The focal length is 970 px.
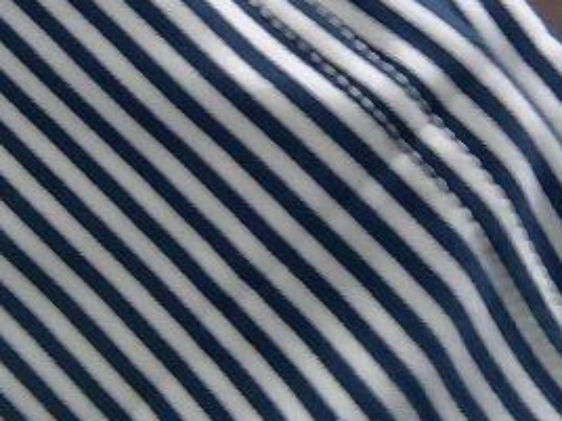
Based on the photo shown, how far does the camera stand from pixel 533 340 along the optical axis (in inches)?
6.57

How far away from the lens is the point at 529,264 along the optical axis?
0.543 feet

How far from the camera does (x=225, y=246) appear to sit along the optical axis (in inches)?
6.49

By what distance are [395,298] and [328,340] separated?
0.043 feet

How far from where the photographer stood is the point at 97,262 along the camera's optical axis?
16.4 cm

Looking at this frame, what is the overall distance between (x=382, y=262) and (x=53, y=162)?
0.192 feet

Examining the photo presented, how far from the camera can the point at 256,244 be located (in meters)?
0.165

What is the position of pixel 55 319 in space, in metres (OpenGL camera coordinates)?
(-0.039, -0.019, -0.163)

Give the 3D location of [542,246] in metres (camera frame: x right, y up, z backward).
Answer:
(0.043, -0.006, -0.166)

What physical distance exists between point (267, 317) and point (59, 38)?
0.060 metres

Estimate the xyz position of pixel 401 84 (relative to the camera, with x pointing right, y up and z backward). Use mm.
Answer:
(20, 21, -164)

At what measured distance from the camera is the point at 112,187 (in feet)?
0.537

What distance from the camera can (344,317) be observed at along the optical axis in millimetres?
165

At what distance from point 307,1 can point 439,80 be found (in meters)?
0.026

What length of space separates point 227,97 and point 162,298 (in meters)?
0.036

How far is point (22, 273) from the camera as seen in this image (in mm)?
163

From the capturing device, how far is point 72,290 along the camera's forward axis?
16.4cm
